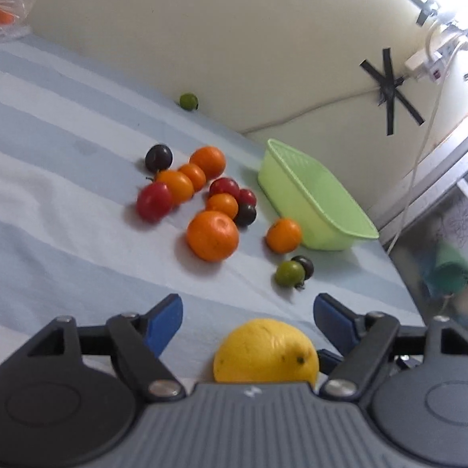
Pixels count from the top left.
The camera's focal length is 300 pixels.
Is the green lime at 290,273 too wide for the robot's fingers, which open to 5 cm? -> No.
Looking at the picture, is the large yellow lemon down or up from the green lime? Just say which. -> Down.
which direction in depth does the large yellow lemon travel to get to the green basket at 301,188: farther from the camera or closer to it? -> Farther.
